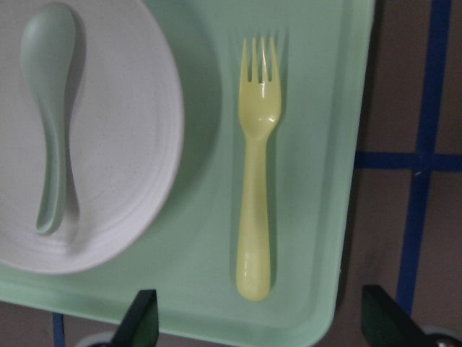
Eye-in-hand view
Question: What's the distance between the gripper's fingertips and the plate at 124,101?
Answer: 5.6 in

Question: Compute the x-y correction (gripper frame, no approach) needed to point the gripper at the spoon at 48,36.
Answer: left 4.9 in / up 5.4 in

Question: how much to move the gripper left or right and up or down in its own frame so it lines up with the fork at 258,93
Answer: right 0.1 in / up 4.0 in

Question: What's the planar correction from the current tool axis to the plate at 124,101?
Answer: left 3.2 in / up 3.9 in

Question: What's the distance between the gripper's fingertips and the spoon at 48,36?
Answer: 7.7 in

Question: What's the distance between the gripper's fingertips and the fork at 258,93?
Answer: 4.3 in

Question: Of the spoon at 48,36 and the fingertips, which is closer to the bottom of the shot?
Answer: the fingertips

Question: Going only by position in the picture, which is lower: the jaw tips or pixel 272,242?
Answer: the jaw tips

